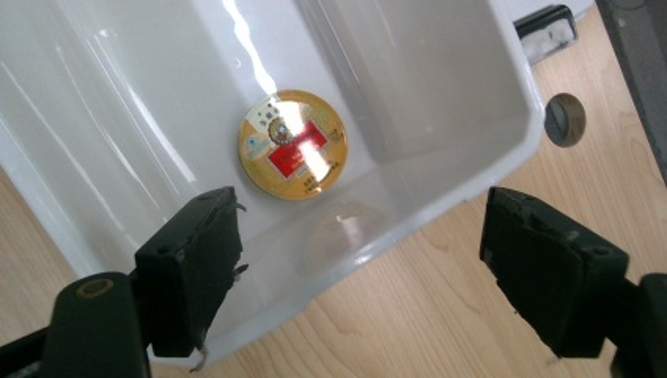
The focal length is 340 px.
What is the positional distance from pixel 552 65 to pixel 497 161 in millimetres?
234

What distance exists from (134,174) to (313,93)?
130 millimetres

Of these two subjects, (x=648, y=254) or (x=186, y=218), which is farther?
(x=648, y=254)

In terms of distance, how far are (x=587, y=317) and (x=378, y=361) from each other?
224mm

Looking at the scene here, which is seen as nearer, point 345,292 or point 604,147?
point 345,292

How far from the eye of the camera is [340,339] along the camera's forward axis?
0.26 metres

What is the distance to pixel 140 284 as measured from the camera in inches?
2.65

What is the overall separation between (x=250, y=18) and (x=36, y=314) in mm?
230

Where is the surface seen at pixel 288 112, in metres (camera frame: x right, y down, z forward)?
(-0.028, -0.049, 0.218)

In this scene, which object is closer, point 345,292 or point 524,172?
point 345,292

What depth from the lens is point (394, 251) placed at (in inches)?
10.47

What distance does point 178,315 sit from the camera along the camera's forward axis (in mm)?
69

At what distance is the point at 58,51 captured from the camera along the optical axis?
204 millimetres

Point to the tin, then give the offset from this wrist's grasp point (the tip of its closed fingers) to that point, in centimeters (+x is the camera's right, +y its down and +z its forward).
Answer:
(291, 144), offset (-3.5, -3.7, 10.6)

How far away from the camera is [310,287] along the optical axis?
124mm

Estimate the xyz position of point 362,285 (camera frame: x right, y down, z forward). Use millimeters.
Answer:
(23, 73, 259)

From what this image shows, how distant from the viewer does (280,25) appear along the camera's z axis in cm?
23.9

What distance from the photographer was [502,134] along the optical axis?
160 millimetres
